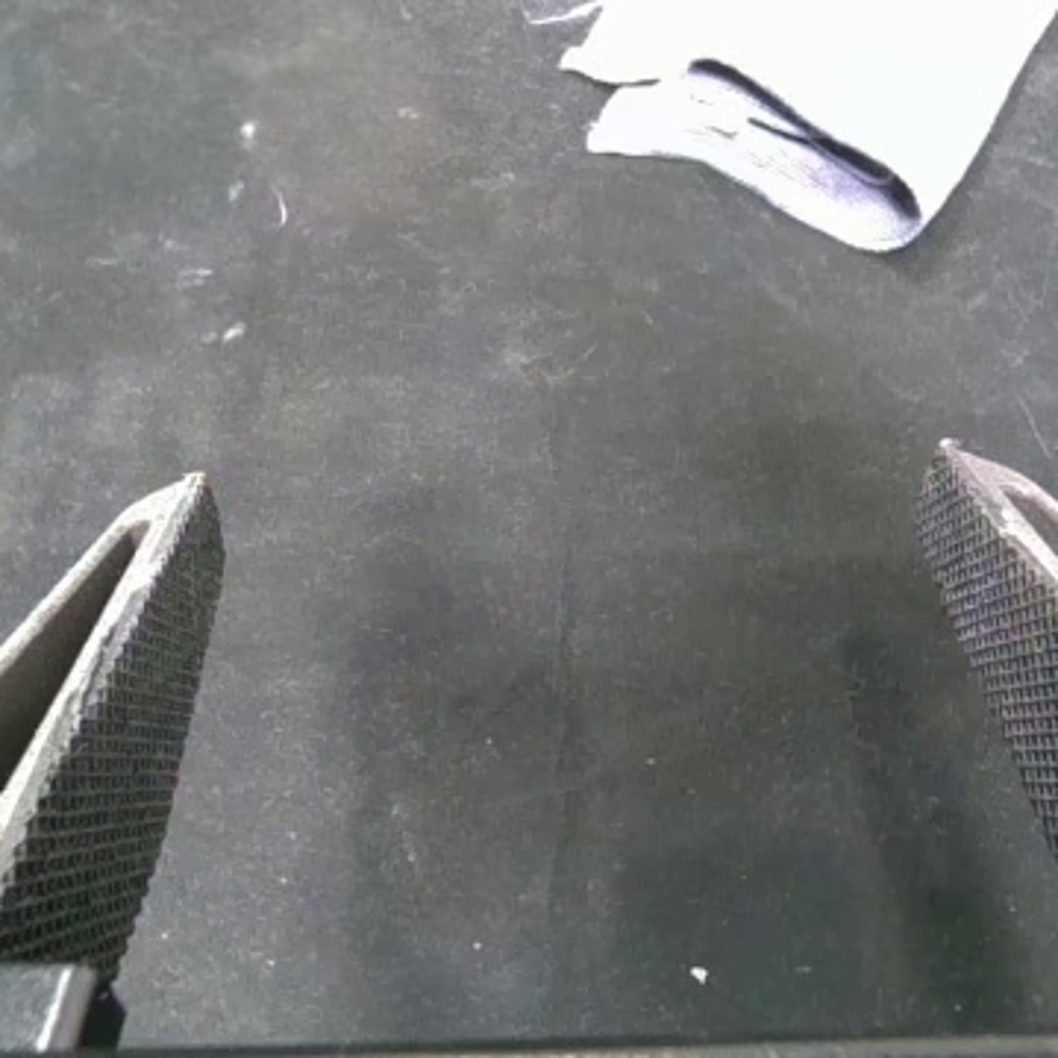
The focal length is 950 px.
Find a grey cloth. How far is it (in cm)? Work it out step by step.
Pixel: (836, 104)
Opposite edges: (592, 126), (991, 126)
Apparent span = 991 − 592 = 399 px
True span ≈ 10.1 cm
Depth = focal length × true span / apparent span = 950 × 10.1 / 399 = 24.0 cm
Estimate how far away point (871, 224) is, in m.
0.237
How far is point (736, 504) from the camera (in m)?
0.206
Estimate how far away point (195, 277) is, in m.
0.228
